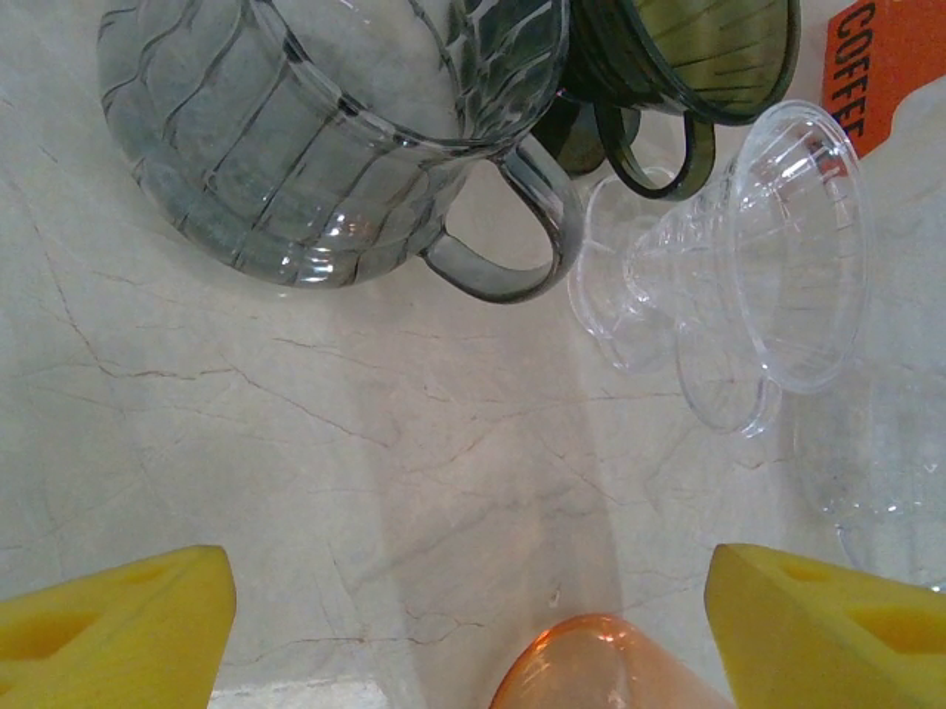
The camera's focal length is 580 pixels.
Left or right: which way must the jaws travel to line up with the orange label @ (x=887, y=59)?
right
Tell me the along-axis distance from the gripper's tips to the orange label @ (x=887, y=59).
about 12.5 in
